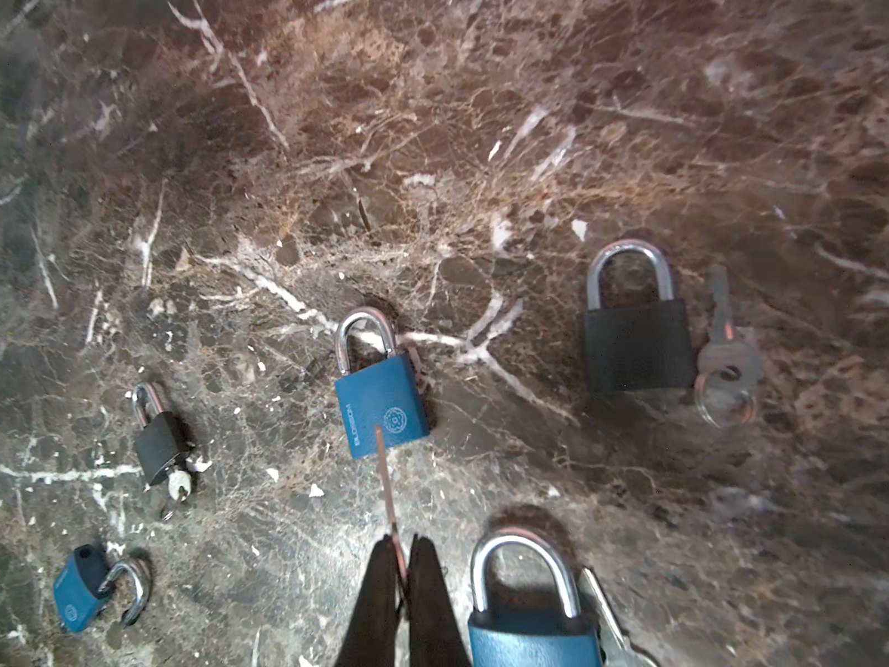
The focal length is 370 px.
- Can you tell how far the black padlock at (638, 339) is from the camera?
A) 6.5cm B) 12.6cm
- B)
- Can you tell how far the blue padlock at (378, 397) is from the camera?
A) 3.8cm B) 1.8cm C) 7.8cm D) 16.1cm
- D)
- Can you tell how far the small key at (730, 359) is from the camera?
A) 53.3cm B) 25.4cm C) 111.6cm D) 12.1cm
- D)
